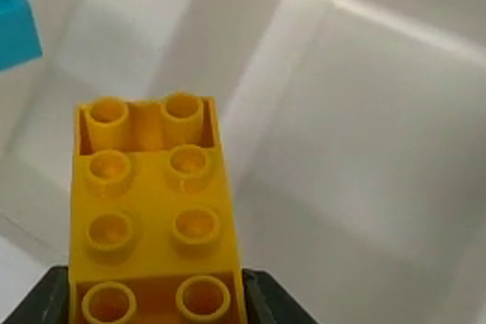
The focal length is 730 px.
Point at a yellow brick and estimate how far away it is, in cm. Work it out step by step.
Position in the image: (152, 211)
Opposite edges: (70, 235), (233, 225)
Size in pixels = √((233 − 70)² + (235 − 225)²) = 163 px
Actual size ≈ 3.1 cm
Depth = focal length × actual size / size in pixels = 730 × 3.1 / 163 = 13.9 cm
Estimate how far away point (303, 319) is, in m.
0.112
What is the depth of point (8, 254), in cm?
22.5
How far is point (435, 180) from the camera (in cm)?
26.3
